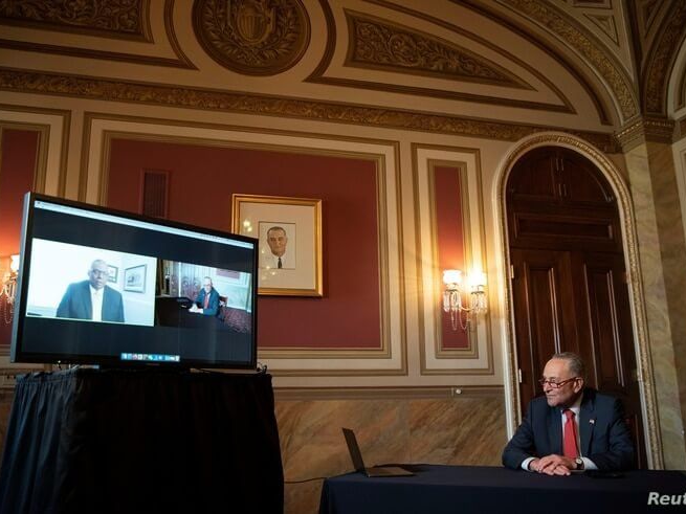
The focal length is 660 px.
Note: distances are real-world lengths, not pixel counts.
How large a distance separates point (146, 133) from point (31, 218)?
8.70 feet

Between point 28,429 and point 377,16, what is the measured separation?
15.1 feet

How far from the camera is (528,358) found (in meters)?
5.47

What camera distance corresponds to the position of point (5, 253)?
181 inches

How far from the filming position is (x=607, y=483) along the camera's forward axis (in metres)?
2.31

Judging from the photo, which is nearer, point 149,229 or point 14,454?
point 14,454

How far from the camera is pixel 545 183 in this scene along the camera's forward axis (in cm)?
595

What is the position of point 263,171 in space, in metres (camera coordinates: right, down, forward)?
(-0.63, -0.68, 5.27)

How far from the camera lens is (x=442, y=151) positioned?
5726mm

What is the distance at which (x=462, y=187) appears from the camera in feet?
18.7

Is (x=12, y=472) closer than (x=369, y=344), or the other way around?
(x=12, y=472)

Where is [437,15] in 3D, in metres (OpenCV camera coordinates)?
(0.85, -2.18, 5.96)

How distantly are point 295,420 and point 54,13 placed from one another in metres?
3.61

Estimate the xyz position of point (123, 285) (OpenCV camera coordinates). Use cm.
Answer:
(-93, 12, 280)

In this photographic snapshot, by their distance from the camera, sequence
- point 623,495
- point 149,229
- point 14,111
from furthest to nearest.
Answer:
1. point 14,111
2. point 149,229
3. point 623,495

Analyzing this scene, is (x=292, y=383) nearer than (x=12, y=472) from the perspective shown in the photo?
No

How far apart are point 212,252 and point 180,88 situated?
2.49 m

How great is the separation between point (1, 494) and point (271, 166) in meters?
3.33

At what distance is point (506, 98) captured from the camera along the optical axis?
6013 mm

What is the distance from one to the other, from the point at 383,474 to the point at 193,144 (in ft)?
11.0

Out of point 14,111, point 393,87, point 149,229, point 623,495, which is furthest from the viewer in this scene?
point 393,87

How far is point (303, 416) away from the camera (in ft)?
16.1

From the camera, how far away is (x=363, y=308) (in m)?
5.23
